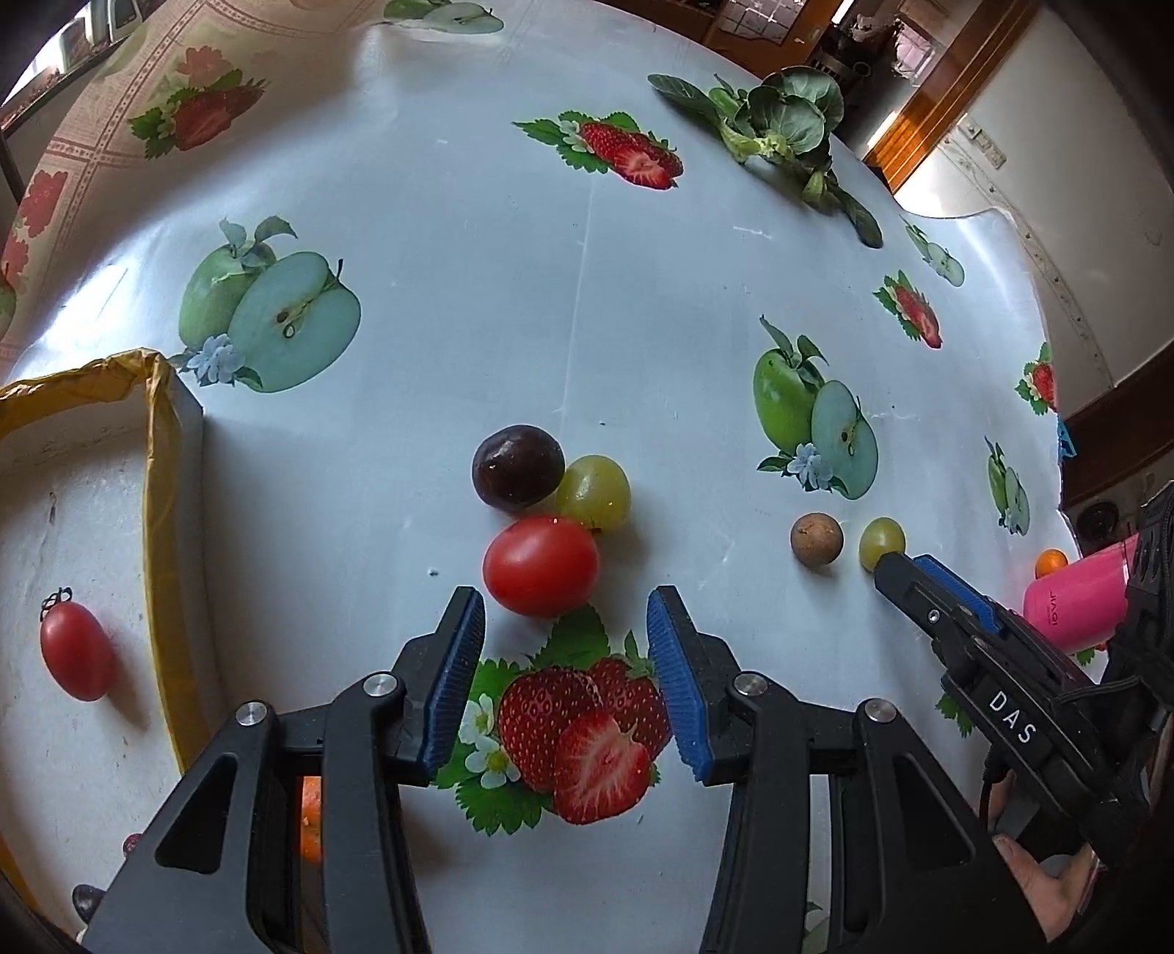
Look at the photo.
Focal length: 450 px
What gripper opening do I need for the red cherry tomato near column 541, row 563? [m]

0.032 m

Of the red cherry tomato near column 541, row 563 and the tabletop near column 514, row 294, which lies nearer to the camera?

the red cherry tomato

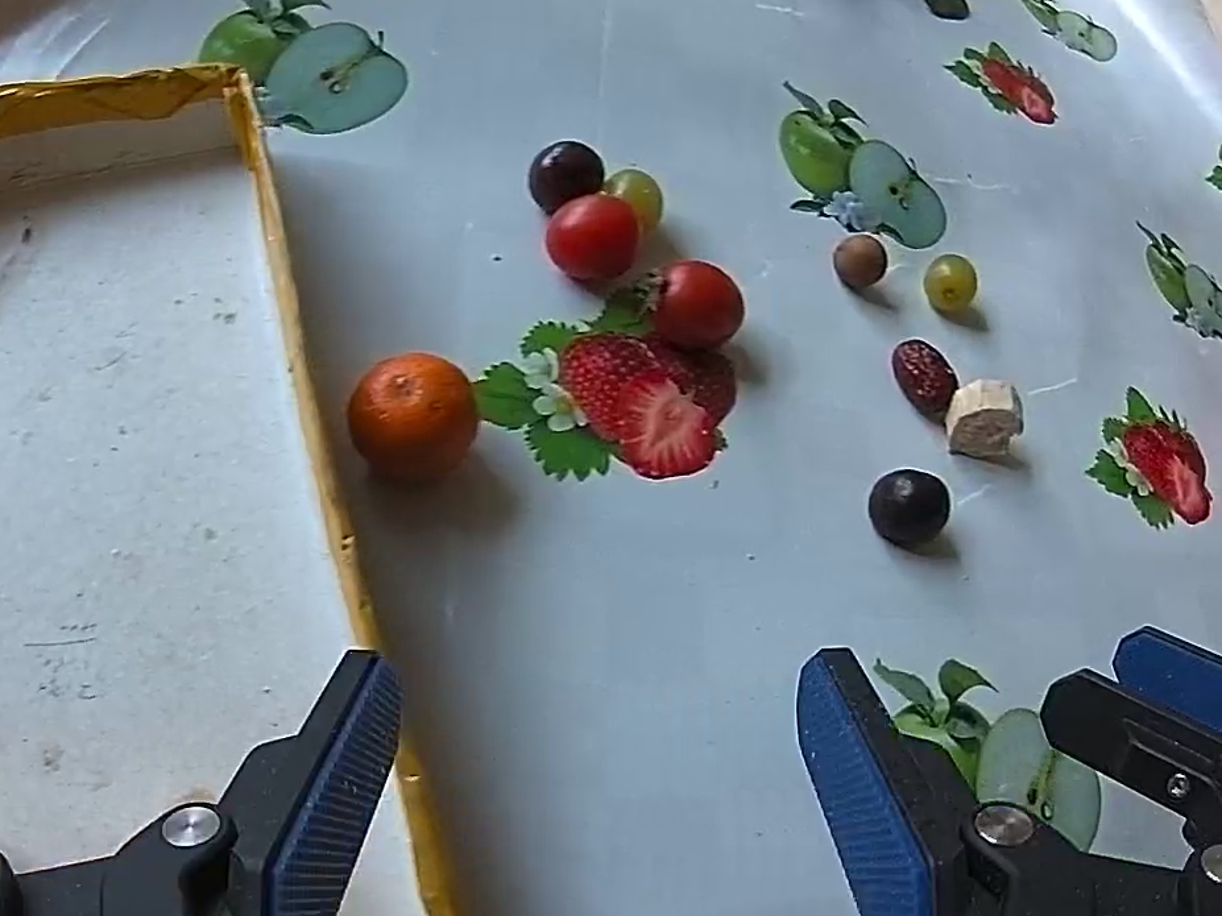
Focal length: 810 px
What gripper opening do I need for the round orange mandarin near column 411, row 415? [m]

0.035 m

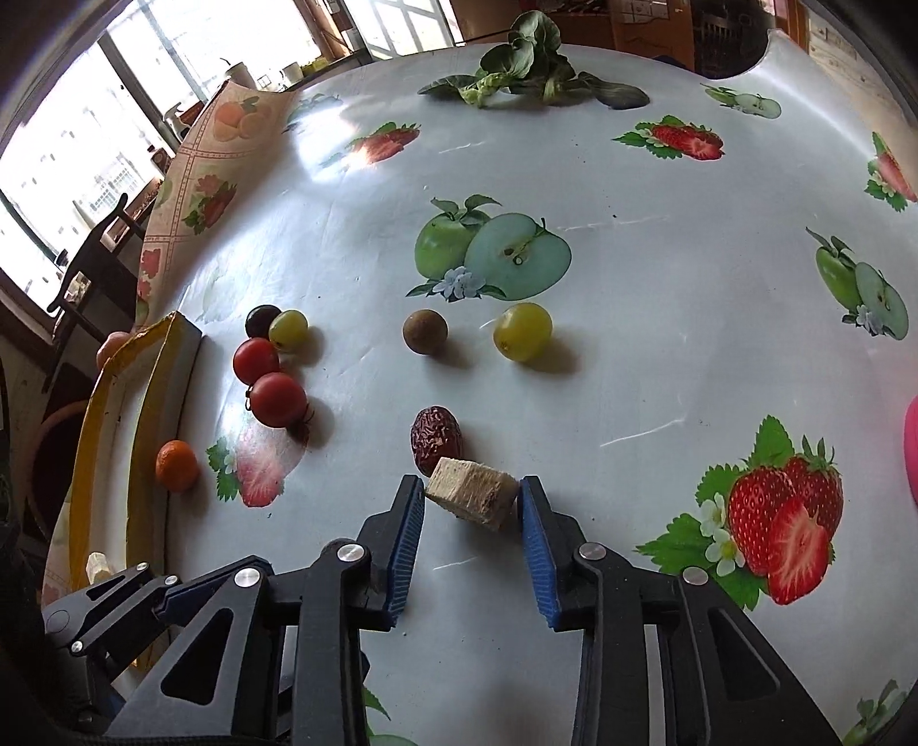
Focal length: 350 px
What gripper opening do I need for the brown longan near column 425, row 333? [m]

0.022 m

